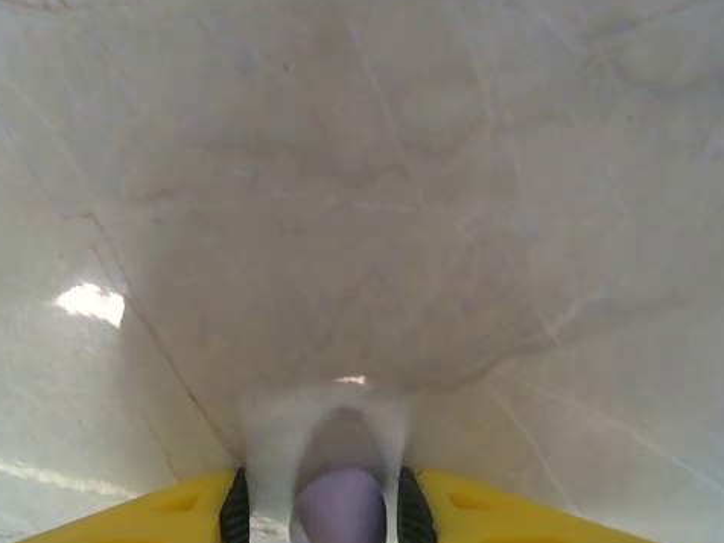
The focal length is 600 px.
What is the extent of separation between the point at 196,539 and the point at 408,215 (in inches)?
1.78

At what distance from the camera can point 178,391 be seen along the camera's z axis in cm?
8.3

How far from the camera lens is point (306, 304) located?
7.8cm

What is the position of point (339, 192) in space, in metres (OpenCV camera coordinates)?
(-0.003, -0.009, 0.072)

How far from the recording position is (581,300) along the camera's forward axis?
80 mm

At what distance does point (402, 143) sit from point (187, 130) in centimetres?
2.5

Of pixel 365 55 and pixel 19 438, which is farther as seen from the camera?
pixel 19 438

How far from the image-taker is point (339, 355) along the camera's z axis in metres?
0.08

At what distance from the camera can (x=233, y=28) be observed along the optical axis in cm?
6.3

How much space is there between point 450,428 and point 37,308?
0.197 feet

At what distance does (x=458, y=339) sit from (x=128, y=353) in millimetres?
45

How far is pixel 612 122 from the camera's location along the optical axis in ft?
0.23

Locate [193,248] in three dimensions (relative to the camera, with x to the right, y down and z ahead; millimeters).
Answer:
(-21, -3, 74)

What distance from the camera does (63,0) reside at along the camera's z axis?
6.1 centimetres

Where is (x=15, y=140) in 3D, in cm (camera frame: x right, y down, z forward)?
(-4.1, -1.5, 6.7)

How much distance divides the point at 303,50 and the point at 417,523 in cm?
6.1

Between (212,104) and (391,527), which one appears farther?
(391,527)

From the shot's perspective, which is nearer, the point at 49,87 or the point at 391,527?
the point at 49,87

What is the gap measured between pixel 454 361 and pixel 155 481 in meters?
0.05

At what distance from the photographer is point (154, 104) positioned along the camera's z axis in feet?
0.22

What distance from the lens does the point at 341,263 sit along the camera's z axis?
76mm
